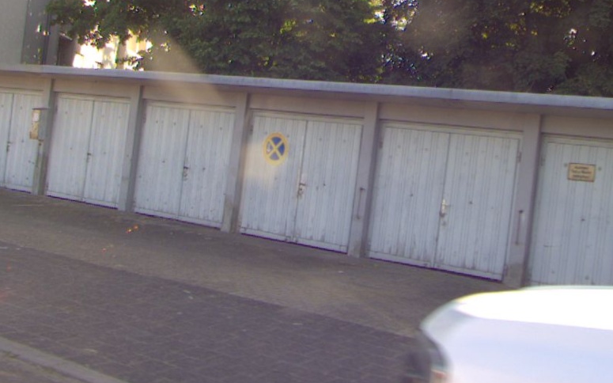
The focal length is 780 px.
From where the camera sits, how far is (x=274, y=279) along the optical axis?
9.84m

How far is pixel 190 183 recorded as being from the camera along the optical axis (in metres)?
15.7

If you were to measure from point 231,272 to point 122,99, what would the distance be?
7919mm

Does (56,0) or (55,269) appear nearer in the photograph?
(55,269)

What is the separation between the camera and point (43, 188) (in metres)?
18.1

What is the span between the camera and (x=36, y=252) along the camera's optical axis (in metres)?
10.2

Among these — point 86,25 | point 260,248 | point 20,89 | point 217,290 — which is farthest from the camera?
point 86,25

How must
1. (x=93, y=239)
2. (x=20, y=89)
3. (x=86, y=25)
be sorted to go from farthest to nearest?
(x=86, y=25) > (x=20, y=89) > (x=93, y=239)

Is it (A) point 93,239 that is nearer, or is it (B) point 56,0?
(A) point 93,239

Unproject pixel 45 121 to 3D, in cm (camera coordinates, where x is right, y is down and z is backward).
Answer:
(-589, -152, -1789)

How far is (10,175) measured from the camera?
18.9 metres

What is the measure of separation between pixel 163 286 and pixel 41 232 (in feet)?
15.6

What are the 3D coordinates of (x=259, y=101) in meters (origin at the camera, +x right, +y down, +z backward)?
(-0.90, -1.62, -14.67)

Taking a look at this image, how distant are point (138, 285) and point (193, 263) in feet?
6.80

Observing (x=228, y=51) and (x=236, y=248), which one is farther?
(x=228, y=51)

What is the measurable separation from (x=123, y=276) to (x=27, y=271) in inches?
40.1

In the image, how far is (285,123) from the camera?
47.4 feet

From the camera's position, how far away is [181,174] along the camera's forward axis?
15.8 meters

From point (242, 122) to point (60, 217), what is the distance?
3.83 metres

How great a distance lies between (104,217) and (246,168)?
301 cm

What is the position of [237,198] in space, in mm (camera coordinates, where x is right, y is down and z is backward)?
(-1316, 123, -14868)

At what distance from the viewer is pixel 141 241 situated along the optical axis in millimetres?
12984

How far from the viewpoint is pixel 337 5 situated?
95.0ft
